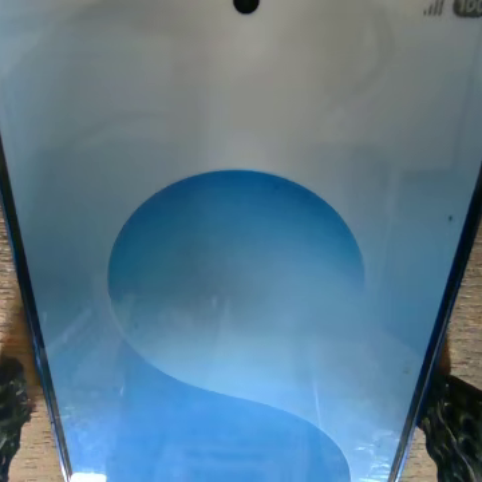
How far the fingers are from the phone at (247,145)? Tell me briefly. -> The distance separating the phone at (247,145) from the fingertips is 5.7 centimetres.
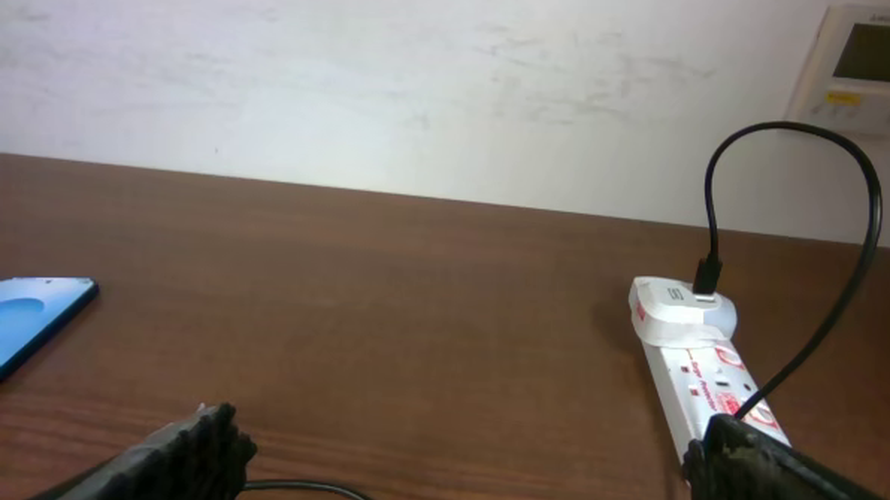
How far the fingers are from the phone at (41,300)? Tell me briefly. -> The distance separating the phone at (41,300) from the fingertips is 43.0 centimetres.
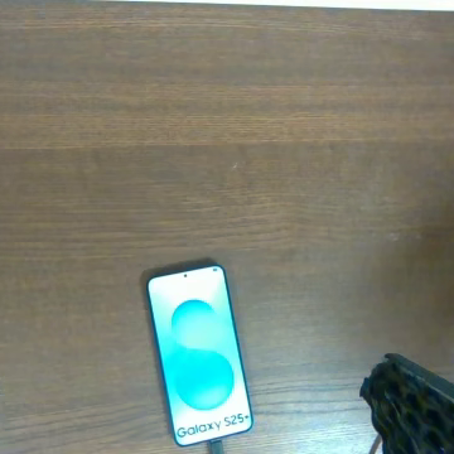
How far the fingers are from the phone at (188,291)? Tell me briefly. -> The distance separating the phone at (188,291) from the fingertips is 28.9 centimetres.
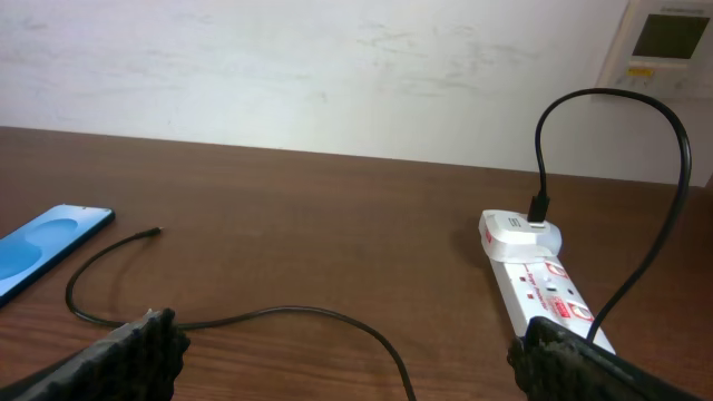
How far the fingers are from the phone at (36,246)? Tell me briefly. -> The distance separating the phone at (36,246) from the fingertips is 41.2 centimetres.
